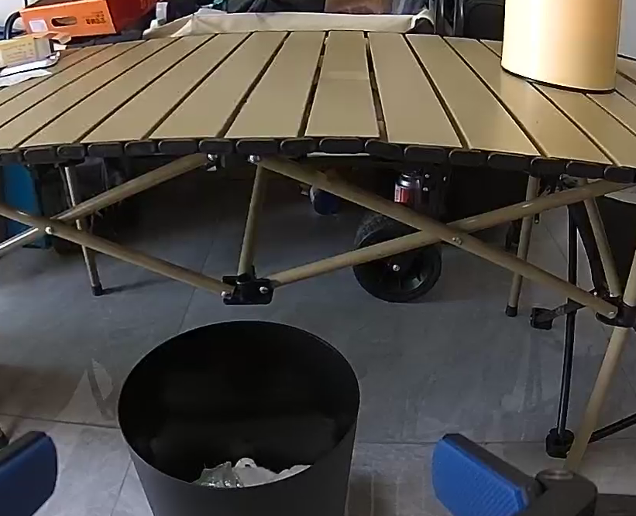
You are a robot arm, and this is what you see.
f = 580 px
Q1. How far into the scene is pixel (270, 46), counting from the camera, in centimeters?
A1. 75.5 cm

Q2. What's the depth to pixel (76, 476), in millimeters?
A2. 721 mm

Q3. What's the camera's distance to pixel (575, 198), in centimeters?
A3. 49.8 cm

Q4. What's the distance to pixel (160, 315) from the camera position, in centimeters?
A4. 105.4 cm

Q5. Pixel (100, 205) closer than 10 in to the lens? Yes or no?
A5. no

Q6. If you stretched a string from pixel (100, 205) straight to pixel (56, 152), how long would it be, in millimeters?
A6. 125 mm

